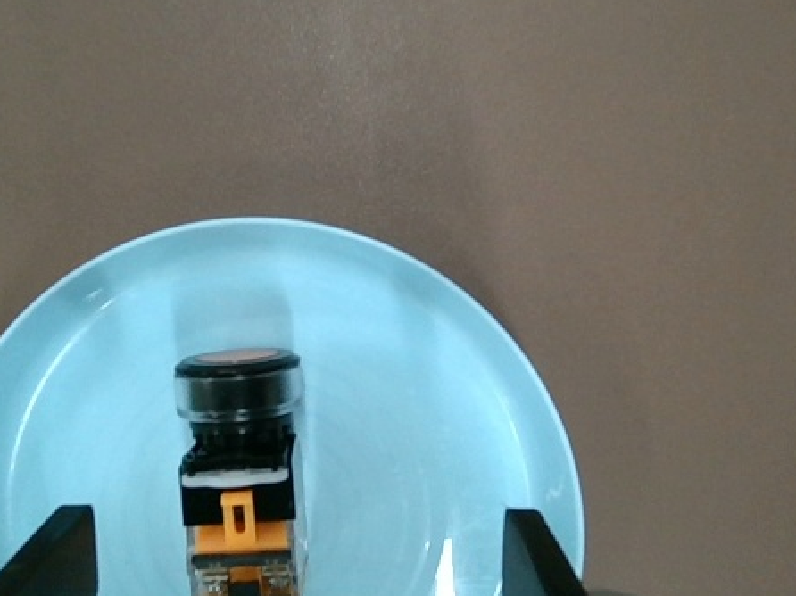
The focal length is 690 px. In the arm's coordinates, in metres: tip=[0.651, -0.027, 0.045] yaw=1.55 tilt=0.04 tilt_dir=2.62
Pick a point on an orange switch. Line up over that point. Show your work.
Orange switch: at (240, 484)
Spot straight below the gripper: (302, 517)
Error right in the image ≈ -0.015 m
Error up in the image ≈ 0.011 m
Image right, in the arm's axes = (cos(yaw), sin(yaw)) = (cos(1.55), sin(1.55)) = (0.021, 1.000)
Image up, in the arm's axes = (-sin(yaw), cos(yaw)) = (-1.000, 0.021)
Move = error right · image right + error up · image up = -0.015 · (0.021, 1.000) + 0.011 · (-1.000, 0.021) = (-0.011, -0.015) m
Target = tip + move = (0.651, -0.027) + (-0.011, -0.015) = (0.640, -0.042) m
Distance to move = √((-0.011)² + (-0.015)²) = 0.019 m
Already lined up (within 0.02 m)? 0.019 < 0.02, so yes
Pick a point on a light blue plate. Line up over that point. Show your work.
Light blue plate: at (445, 386)
Spot straight below the gripper: (302, 517)
Error right in the image ≈ 0.042 m
Error up in the image ≈ 0.029 m
Image right, in the arm's axes = (cos(yaw), sin(yaw)) = (cos(1.55), sin(1.55)) = (0.021, 1.000)
Image up, in the arm's axes = (-sin(yaw), cos(yaw)) = (-1.000, 0.021)
Move = error right · image right + error up · image up = 0.042 · (0.021, 1.000) + 0.029 · (-1.000, 0.021) = (-0.028, 0.043) m
Target = tip + move = (0.651, -0.027) + (-0.028, 0.043) = (0.623, 0.016) m
Distance to move = √((-0.028)² + 0.043²) = 0.051 m
Already lined up (within 0.02 m)? 0.051 ≥ 0.02, so no
